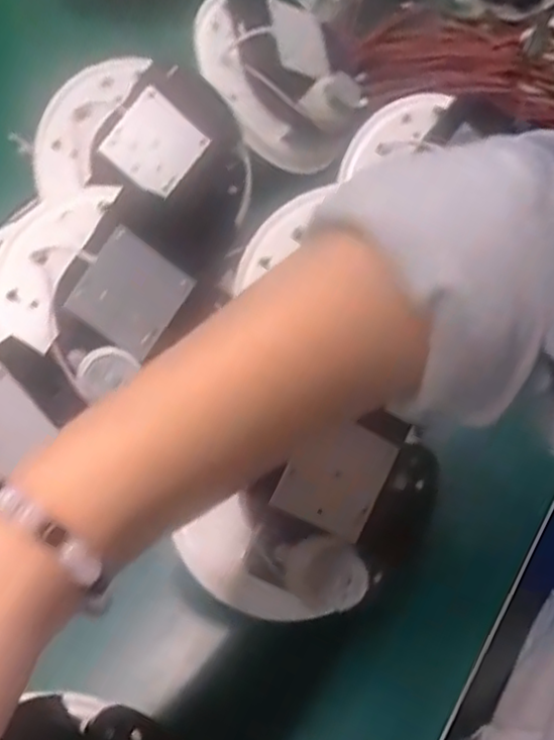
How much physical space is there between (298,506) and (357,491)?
0.03 meters

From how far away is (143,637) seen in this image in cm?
31.2

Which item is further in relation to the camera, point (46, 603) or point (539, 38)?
point (539, 38)

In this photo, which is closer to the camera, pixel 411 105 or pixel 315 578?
pixel 315 578

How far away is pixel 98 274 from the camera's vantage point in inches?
13.25

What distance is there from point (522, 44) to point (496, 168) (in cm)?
41.4

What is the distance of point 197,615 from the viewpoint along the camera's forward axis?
0.32 m

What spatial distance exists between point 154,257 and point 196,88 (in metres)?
0.13

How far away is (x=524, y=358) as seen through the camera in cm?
22.5

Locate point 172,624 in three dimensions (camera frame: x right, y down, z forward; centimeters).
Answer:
(-5.3, 12.7, 31.7)

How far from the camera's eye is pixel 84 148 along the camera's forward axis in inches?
16.71

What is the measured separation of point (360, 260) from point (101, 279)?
0.17 metres

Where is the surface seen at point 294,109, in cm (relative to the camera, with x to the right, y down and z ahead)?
(1.2, -16.7, 48.6)

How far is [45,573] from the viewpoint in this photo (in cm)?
13.5

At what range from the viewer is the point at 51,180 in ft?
1.42

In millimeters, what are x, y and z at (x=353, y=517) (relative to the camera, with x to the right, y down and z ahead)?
(33, 65, 283)

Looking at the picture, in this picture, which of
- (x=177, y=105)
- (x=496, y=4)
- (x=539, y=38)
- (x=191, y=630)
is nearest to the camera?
(x=191, y=630)

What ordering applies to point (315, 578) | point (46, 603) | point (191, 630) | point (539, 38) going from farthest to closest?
point (539, 38)
point (191, 630)
point (315, 578)
point (46, 603)

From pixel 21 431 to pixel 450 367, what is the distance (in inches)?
7.45

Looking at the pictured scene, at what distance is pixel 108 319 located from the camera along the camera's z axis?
337 millimetres

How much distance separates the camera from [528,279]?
20.9cm

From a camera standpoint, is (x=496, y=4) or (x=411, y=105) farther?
(x=496, y=4)

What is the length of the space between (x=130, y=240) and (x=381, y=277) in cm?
17.8
